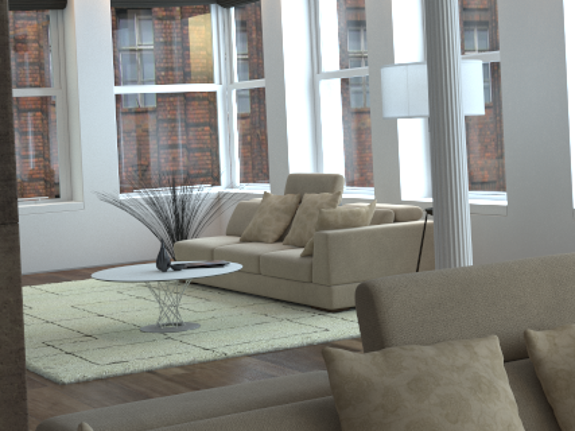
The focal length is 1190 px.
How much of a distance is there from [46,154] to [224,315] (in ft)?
14.8

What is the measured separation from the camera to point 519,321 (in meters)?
3.22

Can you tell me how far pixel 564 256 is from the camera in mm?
3383

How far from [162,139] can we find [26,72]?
5.43 feet

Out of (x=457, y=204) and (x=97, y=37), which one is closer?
(x=457, y=204)

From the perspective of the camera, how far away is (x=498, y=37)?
30.8 ft

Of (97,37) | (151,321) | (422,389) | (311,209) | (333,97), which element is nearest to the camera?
(422,389)

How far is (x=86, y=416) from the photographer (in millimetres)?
2802

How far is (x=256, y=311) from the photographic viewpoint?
8.70 m

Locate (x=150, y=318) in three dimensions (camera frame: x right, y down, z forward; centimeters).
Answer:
(-98, 73, 861)

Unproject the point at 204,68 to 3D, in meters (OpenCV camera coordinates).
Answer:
(-0.93, -1.65, 13.26)

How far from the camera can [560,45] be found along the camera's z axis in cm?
829

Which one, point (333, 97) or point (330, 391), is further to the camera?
point (333, 97)

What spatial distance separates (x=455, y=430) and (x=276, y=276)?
629 centimetres

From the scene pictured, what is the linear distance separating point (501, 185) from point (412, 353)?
22.1 ft

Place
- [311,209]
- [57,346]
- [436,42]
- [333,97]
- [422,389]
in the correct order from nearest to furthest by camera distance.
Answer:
1. [422,389]
2. [436,42]
3. [57,346]
4. [311,209]
5. [333,97]

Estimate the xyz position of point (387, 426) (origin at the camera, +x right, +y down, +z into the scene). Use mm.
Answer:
(226, 476, 2749)

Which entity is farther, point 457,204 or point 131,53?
point 131,53

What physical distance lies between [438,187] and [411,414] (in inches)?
120

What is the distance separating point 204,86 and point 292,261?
4837 mm

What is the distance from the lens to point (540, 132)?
855 centimetres

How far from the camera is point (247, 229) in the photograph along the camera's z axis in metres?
10.1

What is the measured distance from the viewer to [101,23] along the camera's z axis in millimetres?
12240
